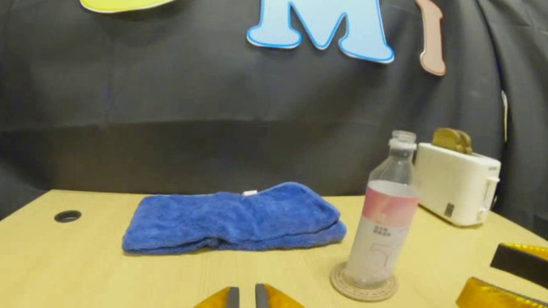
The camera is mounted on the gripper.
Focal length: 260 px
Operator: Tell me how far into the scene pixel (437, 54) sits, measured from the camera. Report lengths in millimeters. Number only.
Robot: 651
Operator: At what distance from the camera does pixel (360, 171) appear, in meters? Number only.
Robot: 0.681
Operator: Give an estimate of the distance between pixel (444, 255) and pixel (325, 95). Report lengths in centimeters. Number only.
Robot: 47.1
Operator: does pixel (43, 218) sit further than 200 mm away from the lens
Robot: Yes.
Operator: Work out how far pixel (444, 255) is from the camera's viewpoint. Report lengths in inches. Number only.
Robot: 13.4
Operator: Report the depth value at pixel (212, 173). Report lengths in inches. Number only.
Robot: 22.9
